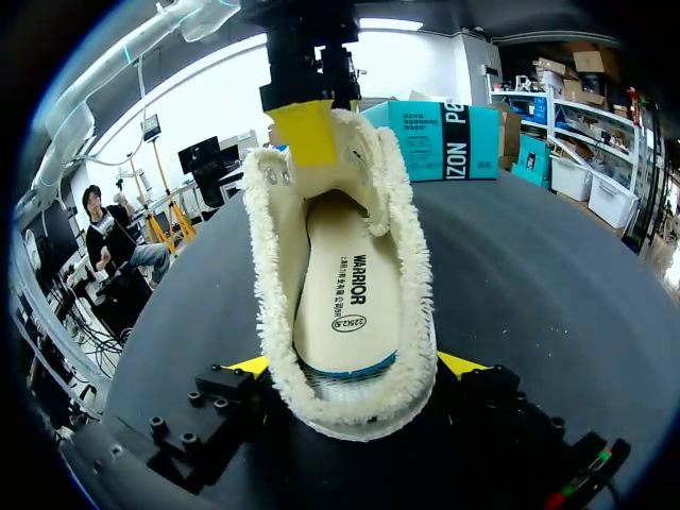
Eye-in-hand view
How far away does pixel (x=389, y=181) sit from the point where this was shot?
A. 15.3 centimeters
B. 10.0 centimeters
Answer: B
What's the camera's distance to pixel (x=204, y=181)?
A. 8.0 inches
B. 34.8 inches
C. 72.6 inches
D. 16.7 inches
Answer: C
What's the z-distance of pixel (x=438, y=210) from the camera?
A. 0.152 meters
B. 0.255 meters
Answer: B
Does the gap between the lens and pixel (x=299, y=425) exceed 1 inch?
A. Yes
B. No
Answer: A
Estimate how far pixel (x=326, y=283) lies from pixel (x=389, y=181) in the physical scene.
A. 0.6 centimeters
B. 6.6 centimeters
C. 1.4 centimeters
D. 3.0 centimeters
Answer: B
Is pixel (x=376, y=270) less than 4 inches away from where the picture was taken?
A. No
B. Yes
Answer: A
